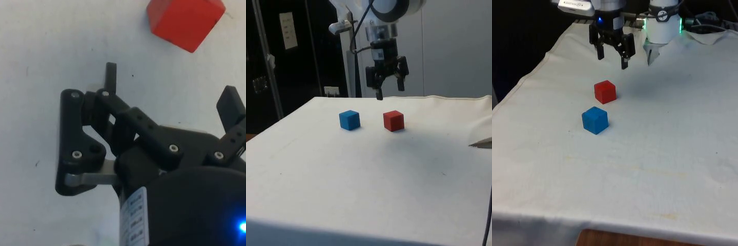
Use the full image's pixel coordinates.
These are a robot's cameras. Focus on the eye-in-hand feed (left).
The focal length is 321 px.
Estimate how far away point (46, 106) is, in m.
0.414
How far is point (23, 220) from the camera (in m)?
0.615
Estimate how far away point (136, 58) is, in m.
0.368
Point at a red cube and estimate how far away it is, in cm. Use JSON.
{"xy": [186, 17], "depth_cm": 28.1}
